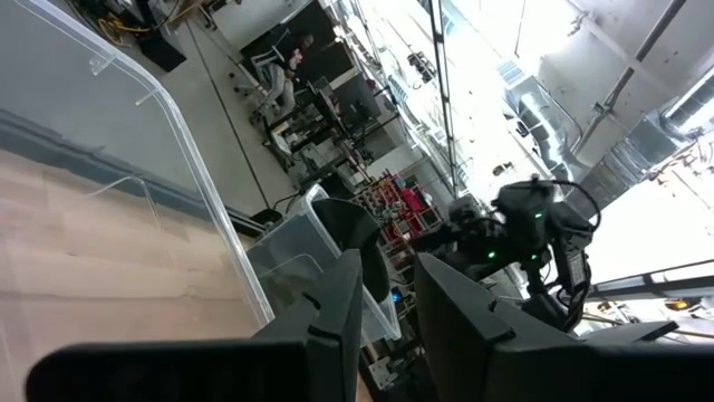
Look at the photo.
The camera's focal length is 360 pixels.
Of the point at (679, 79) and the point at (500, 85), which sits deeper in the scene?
the point at (500, 85)
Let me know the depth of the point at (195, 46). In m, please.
about 3.50 metres
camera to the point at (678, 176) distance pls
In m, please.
about 2.32 metres
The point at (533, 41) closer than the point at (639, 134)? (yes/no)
no
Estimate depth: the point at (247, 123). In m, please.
about 3.49 metres
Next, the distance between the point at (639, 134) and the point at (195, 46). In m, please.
about 3.74 metres
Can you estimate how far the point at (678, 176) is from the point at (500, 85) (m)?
about 1.53 metres
